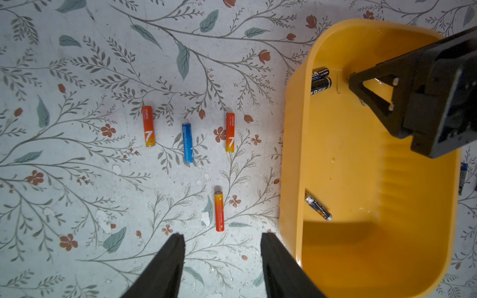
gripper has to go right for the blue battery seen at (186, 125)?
no
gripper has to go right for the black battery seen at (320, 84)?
yes
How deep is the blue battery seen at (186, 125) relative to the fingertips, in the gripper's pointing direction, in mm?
~118 millimetres
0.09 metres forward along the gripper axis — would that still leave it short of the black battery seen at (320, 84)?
yes
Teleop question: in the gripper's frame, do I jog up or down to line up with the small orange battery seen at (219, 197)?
down
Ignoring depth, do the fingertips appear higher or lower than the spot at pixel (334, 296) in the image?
higher
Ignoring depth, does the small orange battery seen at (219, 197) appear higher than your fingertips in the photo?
yes
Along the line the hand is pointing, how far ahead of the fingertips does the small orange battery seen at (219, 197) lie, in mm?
~89 millimetres
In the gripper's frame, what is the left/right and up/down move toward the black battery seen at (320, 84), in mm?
right: 112 millimetres and up: 61 millimetres
